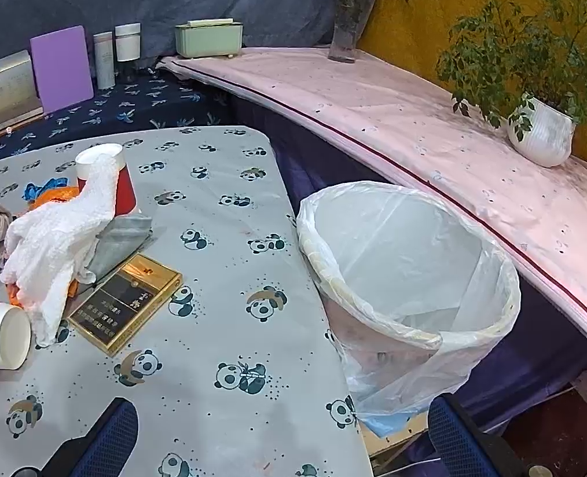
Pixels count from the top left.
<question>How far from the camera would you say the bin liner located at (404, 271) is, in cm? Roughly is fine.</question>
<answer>Somewhere near 51 centimeters.</answer>
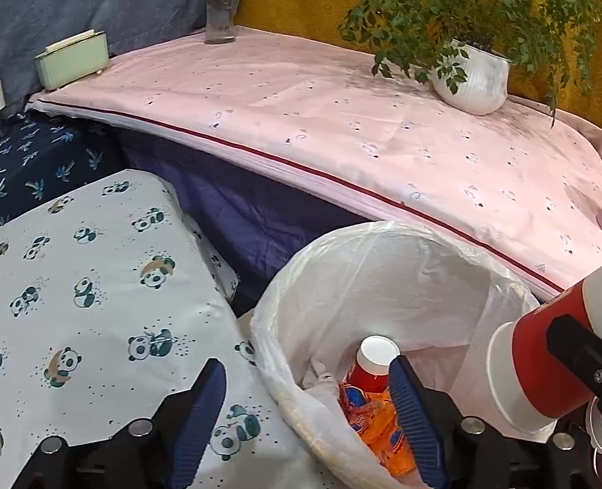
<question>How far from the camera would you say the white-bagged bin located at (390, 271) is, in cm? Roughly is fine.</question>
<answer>Somewhere near 33 centimeters.</answer>
